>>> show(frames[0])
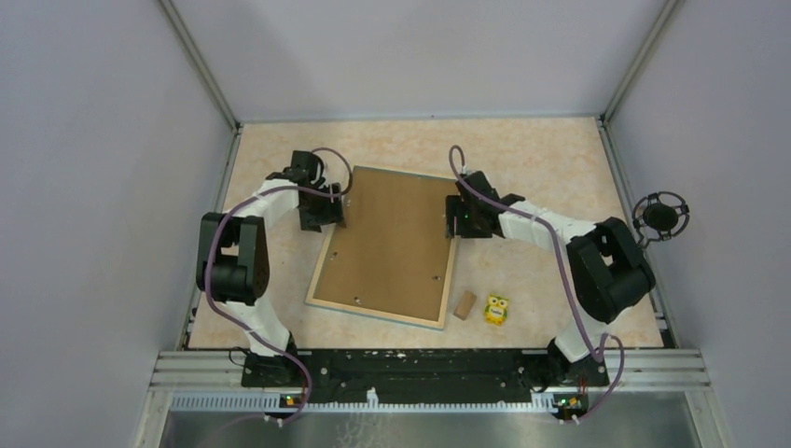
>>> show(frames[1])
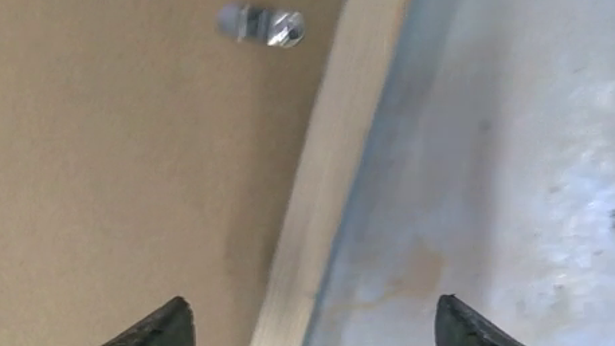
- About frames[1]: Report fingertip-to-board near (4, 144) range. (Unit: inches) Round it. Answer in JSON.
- {"result_in": 4}
